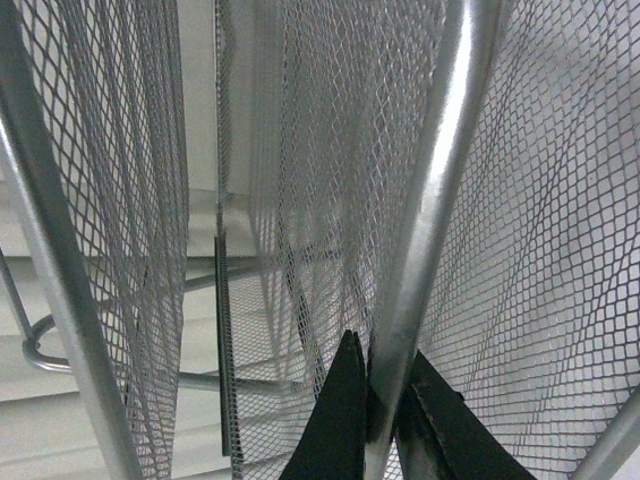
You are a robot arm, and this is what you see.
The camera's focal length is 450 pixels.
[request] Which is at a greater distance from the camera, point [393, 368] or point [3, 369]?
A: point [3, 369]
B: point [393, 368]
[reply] A: point [3, 369]
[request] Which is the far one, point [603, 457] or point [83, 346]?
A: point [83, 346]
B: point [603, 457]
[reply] B: point [603, 457]
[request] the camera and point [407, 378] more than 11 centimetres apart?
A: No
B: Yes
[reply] A: No
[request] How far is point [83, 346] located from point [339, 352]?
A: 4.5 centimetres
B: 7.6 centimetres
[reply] A: 4.5 centimetres
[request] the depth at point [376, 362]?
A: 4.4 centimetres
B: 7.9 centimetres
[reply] B: 7.9 centimetres
